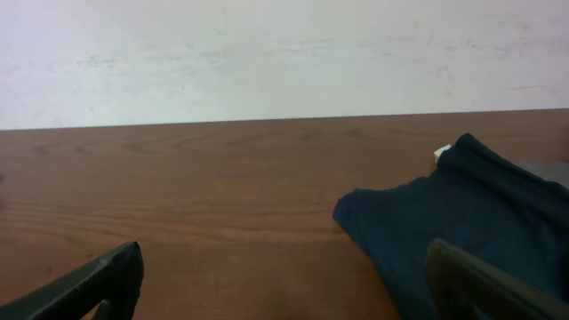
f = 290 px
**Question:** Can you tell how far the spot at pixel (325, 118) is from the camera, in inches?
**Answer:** I'd estimate 23.8 inches.

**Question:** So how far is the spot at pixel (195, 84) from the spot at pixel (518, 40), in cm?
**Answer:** 61.4 centimeters or so.

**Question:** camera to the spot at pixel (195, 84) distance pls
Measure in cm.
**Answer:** 58.7 centimeters from the camera.

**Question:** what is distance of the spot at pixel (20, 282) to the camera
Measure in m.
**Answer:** It's 0.297 meters away.

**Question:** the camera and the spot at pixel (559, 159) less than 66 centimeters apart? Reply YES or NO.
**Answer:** YES

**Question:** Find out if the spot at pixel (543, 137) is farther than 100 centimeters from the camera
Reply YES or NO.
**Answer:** NO

